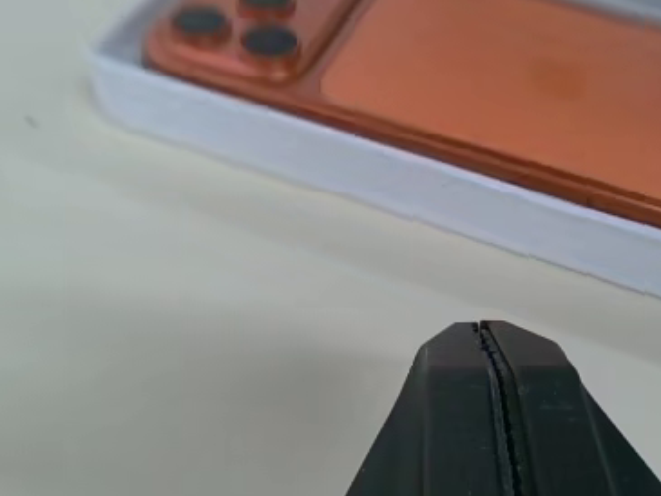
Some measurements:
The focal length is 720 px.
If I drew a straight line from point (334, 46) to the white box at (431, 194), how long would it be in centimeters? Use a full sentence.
The distance from point (334, 46) to the white box at (431, 194) is 4.8 cm.
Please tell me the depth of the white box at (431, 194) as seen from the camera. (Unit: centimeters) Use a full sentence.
Measured from the camera, the white box at (431, 194) is 17.2 cm away.
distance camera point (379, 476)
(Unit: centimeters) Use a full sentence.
The range from the camera to point (379, 476) is 6.8 cm.
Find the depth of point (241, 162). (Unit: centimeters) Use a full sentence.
From the lens, point (241, 162) is about 19.2 cm away.
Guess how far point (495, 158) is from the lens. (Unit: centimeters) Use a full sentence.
Point (495, 158) appears at a camera distance of 16.3 cm.
